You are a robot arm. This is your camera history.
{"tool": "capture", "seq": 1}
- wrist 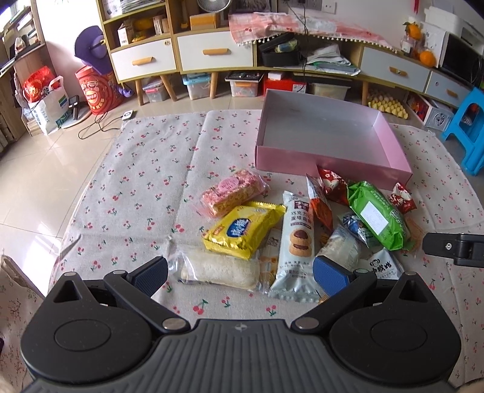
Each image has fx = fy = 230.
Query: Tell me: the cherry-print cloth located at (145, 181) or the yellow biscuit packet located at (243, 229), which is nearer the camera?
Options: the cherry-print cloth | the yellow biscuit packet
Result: the yellow biscuit packet
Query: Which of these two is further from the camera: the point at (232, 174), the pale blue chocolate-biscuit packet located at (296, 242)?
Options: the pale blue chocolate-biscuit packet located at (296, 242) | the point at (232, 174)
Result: the point at (232, 174)
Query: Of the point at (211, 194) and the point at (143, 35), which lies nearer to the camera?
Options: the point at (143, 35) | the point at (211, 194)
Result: the point at (211, 194)
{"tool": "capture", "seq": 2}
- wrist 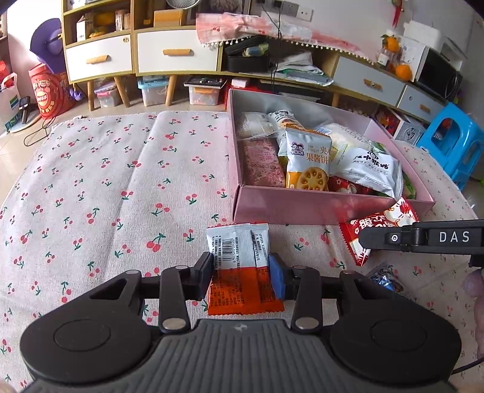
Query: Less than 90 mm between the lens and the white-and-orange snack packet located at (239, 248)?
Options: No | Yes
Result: No
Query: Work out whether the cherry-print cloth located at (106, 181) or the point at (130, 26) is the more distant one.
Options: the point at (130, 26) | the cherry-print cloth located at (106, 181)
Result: the point at (130, 26)
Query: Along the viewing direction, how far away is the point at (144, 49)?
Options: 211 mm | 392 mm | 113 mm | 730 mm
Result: 730 mm
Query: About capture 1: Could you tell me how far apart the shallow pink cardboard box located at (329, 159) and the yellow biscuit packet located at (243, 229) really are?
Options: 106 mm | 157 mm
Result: 157 mm
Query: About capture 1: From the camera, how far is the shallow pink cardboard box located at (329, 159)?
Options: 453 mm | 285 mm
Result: 285 mm
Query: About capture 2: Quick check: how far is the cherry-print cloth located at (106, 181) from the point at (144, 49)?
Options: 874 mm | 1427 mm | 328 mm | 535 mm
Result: 874 mm
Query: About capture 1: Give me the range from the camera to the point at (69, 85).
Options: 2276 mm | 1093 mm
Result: 1093 mm
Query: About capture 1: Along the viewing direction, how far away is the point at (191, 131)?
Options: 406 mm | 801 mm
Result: 406 mm
